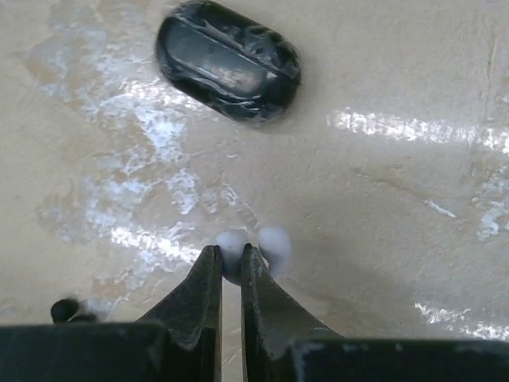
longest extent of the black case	64 mm
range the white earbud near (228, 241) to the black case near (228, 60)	73 mm
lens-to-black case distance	163 mm
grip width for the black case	38 mm
